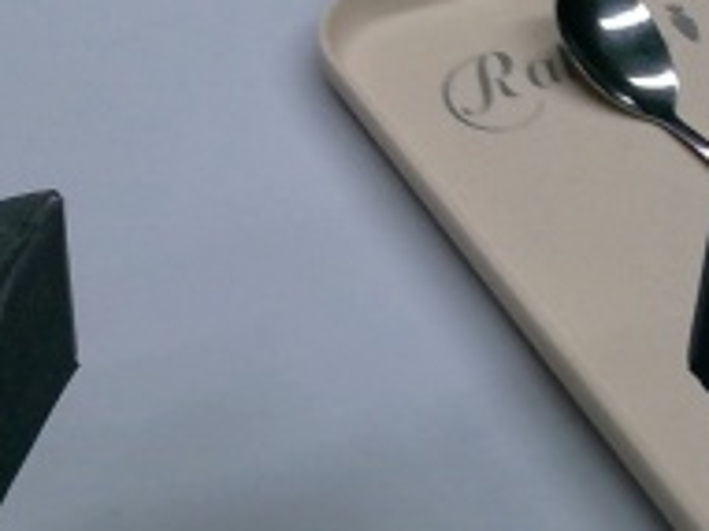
which one closer to camera, the surface at 64,9 or the surface at 469,250?
The surface at 469,250.
is the surface at 72,473 nearer to camera compared to the surface at 436,202
Yes or no?
Yes.
What's the 3D distance the surface at 495,295 to the surface at 64,9?
169 millimetres.
